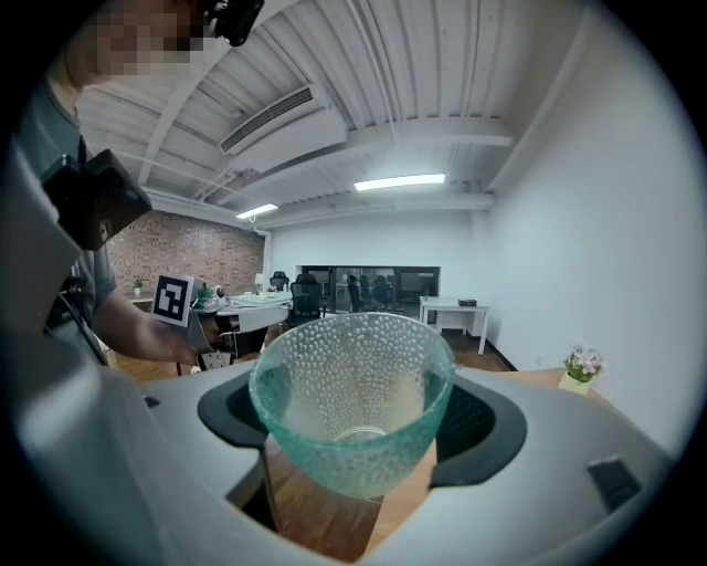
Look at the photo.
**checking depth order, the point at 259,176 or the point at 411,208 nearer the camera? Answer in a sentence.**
The point at 259,176 is nearer the lens.

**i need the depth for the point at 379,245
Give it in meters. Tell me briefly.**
Roughly 3.33 m from the viewpoint.

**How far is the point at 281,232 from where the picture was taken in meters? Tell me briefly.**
4.24 m or so.

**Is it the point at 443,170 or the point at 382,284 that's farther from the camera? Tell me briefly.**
Farther: the point at 382,284

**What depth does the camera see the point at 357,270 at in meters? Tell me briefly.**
Around 3.71 m.

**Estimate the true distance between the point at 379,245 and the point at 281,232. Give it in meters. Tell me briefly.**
Close to 2.72 m.

